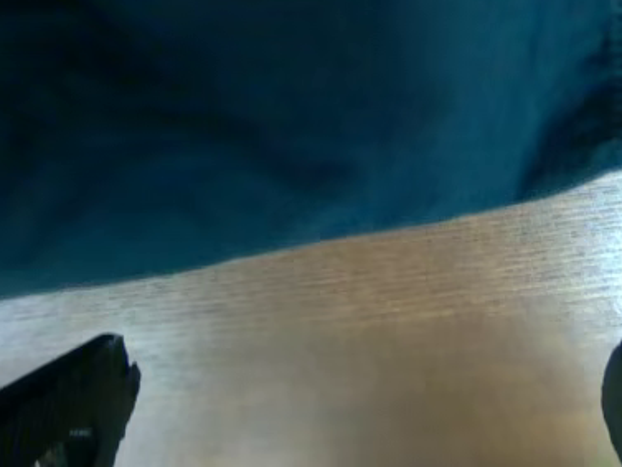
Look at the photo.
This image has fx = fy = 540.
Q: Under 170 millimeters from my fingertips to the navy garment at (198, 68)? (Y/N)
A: Y
